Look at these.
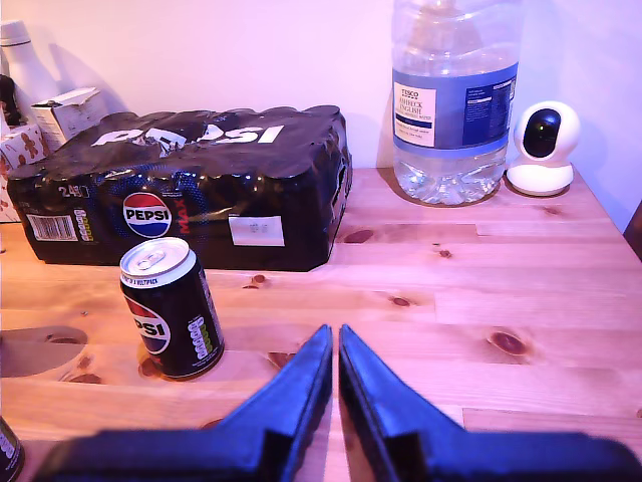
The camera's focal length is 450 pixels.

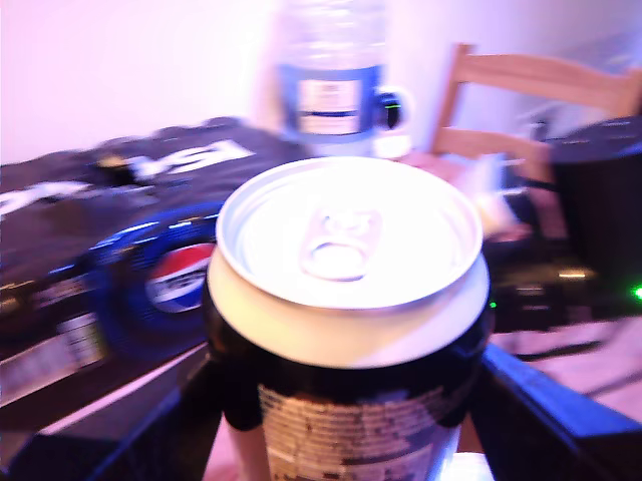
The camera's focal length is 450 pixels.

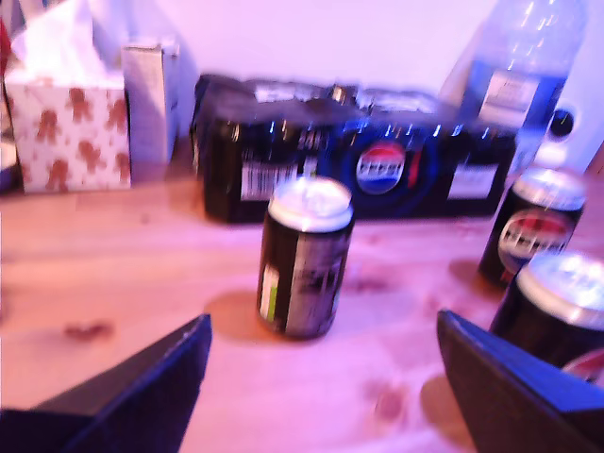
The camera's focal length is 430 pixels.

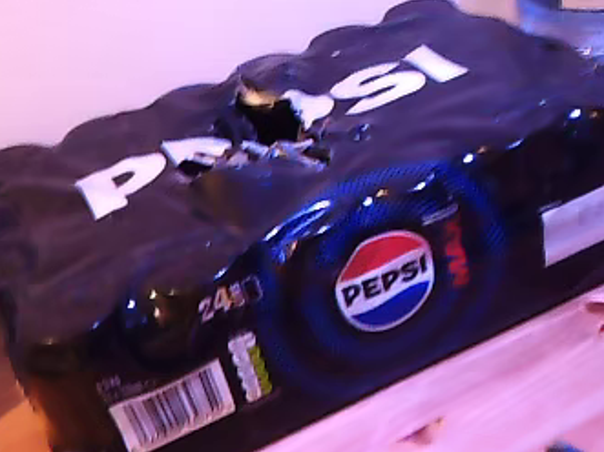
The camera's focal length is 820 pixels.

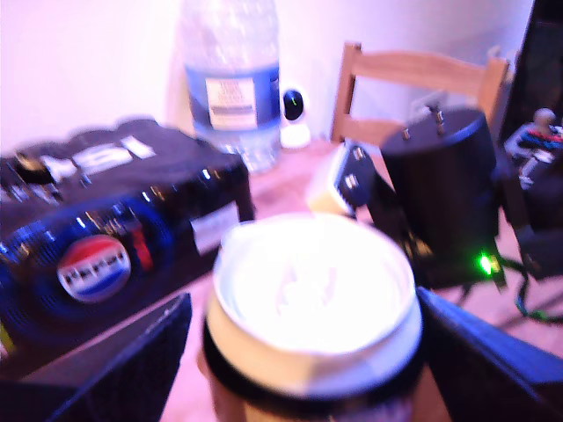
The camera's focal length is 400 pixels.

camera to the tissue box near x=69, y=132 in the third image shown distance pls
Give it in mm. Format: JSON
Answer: {"result_mm": 465}
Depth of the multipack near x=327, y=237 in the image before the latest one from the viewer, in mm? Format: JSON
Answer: {"result_mm": 425}
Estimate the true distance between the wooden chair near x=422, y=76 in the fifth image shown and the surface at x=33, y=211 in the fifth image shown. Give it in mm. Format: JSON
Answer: {"result_mm": 671}
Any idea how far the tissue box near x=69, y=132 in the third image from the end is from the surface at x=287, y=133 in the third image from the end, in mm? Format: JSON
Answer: {"result_mm": 238}
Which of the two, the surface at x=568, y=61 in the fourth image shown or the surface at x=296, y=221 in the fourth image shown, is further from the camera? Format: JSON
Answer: {"result": "surface at x=568, y=61 in the fourth image shown"}
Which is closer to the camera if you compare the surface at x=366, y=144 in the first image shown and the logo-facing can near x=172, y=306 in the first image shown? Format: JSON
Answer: {"result": "logo-facing can near x=172, y=306 in the first image shown"}
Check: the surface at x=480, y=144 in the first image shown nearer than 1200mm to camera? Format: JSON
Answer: {"result": true}
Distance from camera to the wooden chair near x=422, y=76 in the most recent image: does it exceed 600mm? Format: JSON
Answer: {"result": true}
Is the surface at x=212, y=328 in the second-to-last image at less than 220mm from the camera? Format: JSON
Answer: {"result": false}
